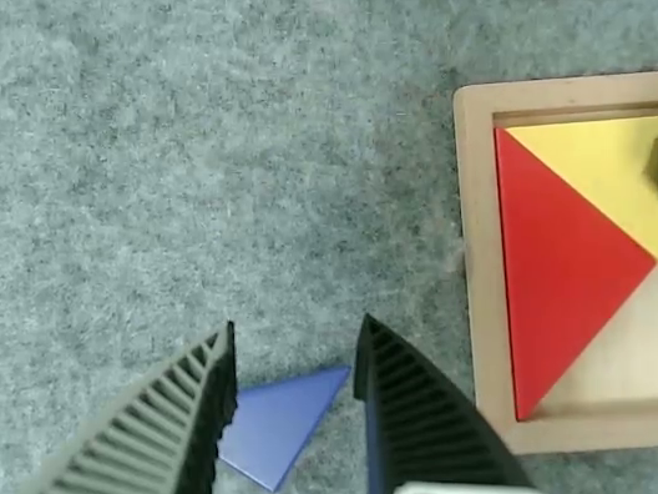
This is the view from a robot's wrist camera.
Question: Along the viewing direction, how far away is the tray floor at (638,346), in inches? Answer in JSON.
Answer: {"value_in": 7.2}

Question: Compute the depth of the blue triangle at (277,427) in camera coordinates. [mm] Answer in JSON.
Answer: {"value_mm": 172}

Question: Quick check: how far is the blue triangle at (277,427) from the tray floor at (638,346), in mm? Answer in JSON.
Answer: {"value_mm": 117}

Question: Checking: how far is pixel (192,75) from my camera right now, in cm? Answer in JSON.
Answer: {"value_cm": 18.3}

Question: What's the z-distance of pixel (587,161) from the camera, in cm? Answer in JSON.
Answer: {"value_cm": 18.1}

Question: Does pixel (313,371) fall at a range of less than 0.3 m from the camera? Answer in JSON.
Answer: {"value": true}

